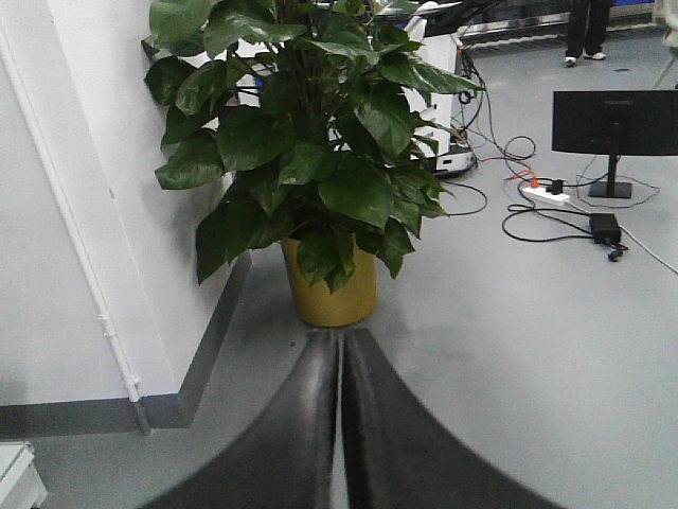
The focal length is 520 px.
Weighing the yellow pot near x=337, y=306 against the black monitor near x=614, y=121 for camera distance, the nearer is the yellow pot.
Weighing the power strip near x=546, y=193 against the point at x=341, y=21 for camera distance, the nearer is the point at x=341, y=21.
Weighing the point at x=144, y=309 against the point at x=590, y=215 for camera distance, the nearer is the point at x=144, y=309.
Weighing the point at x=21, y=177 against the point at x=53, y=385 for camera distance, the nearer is the point at x=21, y=177.
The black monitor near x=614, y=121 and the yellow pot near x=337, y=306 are 1.57 m apart.
